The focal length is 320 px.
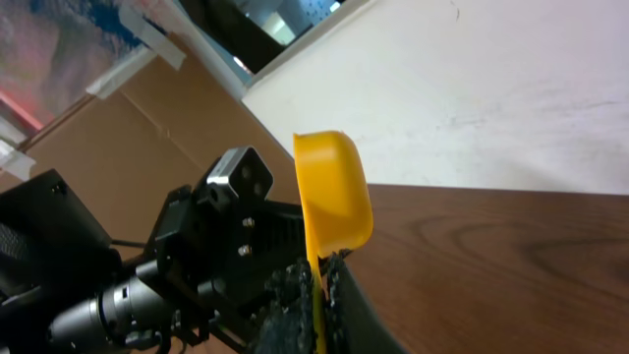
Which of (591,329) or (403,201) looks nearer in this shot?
(591,329)

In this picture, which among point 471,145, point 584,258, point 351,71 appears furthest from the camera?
point 351,71

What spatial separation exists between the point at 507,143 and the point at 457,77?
11.9 centimetres

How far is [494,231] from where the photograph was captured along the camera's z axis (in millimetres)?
468

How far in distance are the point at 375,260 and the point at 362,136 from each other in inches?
9.97

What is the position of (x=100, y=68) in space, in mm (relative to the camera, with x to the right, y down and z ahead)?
(-530, -269, 795)

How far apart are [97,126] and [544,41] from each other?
35.57 inches

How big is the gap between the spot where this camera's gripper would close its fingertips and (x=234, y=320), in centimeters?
10.3

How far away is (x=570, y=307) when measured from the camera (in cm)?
33.8

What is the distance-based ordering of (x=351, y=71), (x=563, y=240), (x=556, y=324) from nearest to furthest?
(x=556, y=324)
(x=563, y=240)
(x=351, y=71)

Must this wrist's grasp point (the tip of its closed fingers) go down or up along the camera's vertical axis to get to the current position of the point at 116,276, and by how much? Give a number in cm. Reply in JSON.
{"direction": "down", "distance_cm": 2.6}

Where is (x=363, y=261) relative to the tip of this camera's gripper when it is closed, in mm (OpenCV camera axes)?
(99, 129, 515)

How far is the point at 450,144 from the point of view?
0.517 metres

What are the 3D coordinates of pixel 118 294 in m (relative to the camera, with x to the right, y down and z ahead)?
(-0.112, 0.069, 0.183)

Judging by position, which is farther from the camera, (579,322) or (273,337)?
(579,322)

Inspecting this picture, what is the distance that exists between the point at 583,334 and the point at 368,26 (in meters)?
0.445

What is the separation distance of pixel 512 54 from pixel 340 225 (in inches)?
14.41

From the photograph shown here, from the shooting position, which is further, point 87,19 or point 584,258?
point 87,19

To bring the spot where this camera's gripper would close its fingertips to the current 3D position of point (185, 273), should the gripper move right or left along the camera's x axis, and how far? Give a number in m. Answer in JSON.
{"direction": "left", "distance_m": 0.065}

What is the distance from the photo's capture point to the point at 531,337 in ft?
1.119

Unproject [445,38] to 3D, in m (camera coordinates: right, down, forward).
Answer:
(0.167, -0.170, 0.394)

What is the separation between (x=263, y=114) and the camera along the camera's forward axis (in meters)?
0.932

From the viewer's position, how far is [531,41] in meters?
0.332

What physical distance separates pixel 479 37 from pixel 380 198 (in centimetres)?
42.3

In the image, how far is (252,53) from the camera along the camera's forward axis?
83.3 cm

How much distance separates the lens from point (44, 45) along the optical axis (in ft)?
2.420

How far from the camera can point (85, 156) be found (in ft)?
2.547
